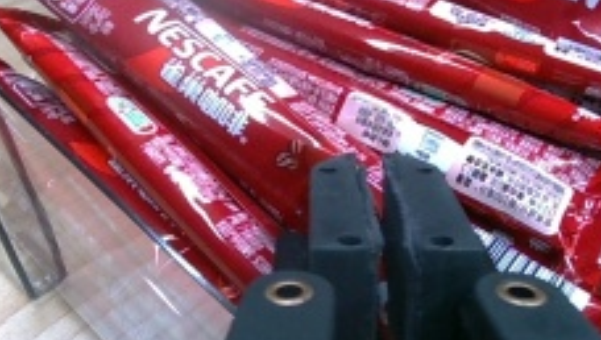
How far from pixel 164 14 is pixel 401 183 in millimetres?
79

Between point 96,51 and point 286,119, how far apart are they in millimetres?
59

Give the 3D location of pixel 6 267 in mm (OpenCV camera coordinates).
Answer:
(-103, 34, 203)

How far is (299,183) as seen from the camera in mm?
101

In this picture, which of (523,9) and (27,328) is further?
(27,328)

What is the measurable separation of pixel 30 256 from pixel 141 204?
8.5cm

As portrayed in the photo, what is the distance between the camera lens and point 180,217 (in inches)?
4.43

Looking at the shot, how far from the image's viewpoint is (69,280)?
0.174 meters

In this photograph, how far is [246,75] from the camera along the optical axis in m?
0.131

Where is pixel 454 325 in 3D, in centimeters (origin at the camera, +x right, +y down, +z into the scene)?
(2.1, 2.1, 7.7)

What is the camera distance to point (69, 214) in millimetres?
136

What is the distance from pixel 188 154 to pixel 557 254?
0.078m

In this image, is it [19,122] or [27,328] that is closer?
[19,122]

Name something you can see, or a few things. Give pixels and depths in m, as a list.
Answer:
- red coffee sticks (309,80): 0.140 m

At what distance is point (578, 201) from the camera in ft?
0.384

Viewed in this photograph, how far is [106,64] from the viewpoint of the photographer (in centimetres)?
13.8

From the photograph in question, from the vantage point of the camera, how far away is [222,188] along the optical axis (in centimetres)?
10.7

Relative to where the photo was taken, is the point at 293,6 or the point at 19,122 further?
the point at 293,6
